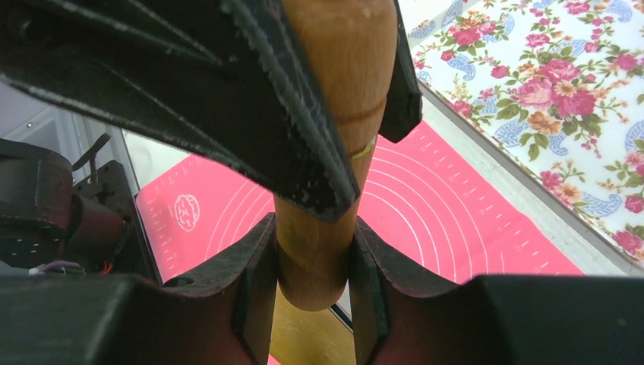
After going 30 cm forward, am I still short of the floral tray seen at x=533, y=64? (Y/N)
N
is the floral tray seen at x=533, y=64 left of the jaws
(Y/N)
N
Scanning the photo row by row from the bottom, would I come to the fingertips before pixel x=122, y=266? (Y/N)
N
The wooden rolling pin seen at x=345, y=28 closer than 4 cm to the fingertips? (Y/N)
N
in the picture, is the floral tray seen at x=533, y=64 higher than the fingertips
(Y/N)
Y
